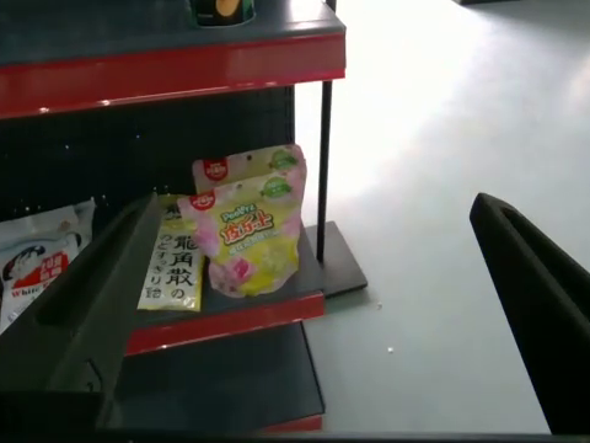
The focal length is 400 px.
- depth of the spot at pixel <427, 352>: 1.23 m
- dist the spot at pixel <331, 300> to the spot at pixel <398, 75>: 1.50 m
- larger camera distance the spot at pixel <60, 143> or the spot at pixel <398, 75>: the spot at pixel <398, 75>
